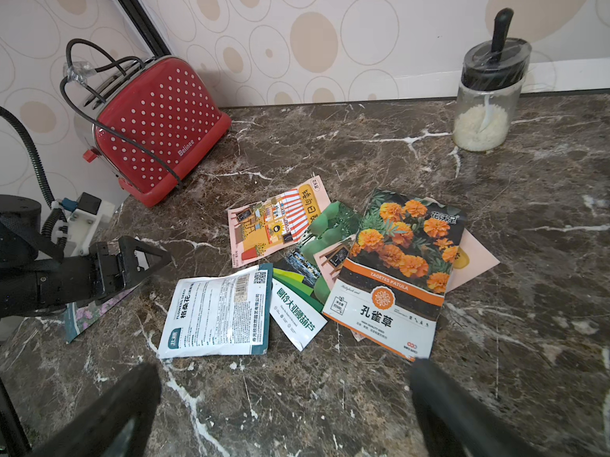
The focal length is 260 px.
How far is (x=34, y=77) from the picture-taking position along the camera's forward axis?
0.49 meters

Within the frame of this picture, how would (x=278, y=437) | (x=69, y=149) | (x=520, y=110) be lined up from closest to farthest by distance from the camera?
(x=278, y=437) < (x=520, y=110) < (x=69, y=149)

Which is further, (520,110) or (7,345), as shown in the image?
(7,345)

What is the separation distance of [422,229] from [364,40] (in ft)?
1.18

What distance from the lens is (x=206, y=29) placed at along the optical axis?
1.951 feet

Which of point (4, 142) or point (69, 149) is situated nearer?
point (4, 142)

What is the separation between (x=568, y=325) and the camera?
254mm

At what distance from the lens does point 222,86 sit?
0.71 m

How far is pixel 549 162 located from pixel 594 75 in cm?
17.9

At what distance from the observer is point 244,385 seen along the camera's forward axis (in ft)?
0.99

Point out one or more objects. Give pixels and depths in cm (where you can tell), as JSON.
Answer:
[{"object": "glass jar", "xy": [491, 72]}, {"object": "spoon", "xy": [486, 111], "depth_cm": 33.9}]

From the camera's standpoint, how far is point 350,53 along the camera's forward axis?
0.52 metres

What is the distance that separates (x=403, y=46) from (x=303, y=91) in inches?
9.07

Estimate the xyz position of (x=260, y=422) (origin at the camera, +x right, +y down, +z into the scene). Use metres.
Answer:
(-0.049, 0.191, 0.277)

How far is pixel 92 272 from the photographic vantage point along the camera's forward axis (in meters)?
0.33

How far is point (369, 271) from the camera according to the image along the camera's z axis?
0.32 metres

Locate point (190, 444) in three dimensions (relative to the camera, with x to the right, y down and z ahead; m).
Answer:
(-0.129, 0.223, 0.285)

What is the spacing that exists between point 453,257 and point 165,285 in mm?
418
